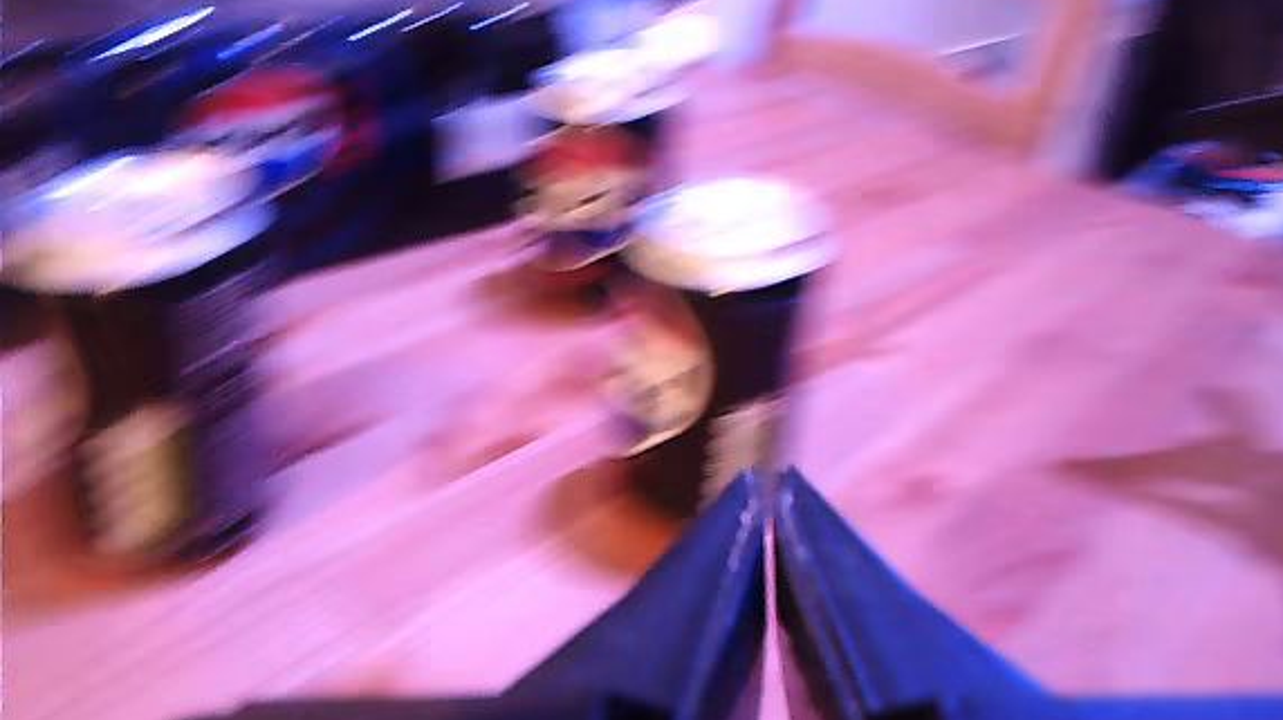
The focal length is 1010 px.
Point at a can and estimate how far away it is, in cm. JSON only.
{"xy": [725, 256], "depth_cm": 32.2}
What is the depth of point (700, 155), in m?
0.727
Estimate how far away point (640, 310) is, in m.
0.344
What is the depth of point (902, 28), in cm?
153.4
